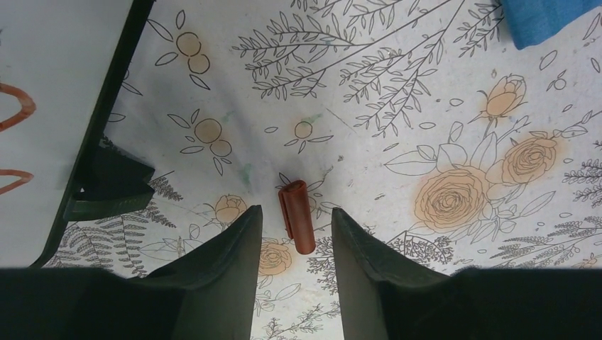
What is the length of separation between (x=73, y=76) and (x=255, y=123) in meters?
0.067

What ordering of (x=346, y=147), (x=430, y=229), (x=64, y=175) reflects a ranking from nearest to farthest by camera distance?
1. (x=64, y=175)
2. (x=346, y=147)
3. (x=430, y=229)

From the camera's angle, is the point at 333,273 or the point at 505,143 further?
the point at 333,273

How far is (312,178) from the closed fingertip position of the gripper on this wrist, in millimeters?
18

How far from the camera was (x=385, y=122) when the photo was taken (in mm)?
139

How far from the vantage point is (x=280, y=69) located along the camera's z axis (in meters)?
0.126

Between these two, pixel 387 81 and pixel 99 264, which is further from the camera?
pixel 99 264

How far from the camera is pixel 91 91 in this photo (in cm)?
9.7

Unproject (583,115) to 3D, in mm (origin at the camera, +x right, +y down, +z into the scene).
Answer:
(132, -27, 141)

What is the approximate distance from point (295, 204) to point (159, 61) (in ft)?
0.278

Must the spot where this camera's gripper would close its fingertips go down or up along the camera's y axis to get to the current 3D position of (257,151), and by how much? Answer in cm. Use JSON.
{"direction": "up", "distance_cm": 2.9}

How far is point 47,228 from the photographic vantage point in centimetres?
12.7

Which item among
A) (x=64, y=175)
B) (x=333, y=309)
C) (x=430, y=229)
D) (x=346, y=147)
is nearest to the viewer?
(x=64, y=175)

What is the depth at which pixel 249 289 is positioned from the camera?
0.108 metres

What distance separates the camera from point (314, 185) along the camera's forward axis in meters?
0.154

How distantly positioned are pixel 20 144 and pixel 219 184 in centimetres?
7.6

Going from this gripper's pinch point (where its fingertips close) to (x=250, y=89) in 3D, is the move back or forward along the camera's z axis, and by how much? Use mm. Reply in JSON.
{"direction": "back", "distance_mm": 20}

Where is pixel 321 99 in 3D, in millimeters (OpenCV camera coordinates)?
(8, -32, 133)

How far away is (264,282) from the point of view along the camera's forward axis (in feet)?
0.615

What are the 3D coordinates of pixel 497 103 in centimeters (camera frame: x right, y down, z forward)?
(8.8, -3.2, 13.7)

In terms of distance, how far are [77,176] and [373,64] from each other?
12.6 cm

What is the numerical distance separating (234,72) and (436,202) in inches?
4.75

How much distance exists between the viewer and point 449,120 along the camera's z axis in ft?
0.459

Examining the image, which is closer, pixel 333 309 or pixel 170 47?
pixel 170 47

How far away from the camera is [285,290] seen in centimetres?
19.1

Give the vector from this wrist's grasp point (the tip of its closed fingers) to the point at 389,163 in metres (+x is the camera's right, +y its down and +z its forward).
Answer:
(0.045, -0.024, 0.001)

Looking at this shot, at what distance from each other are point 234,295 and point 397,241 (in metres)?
0.119
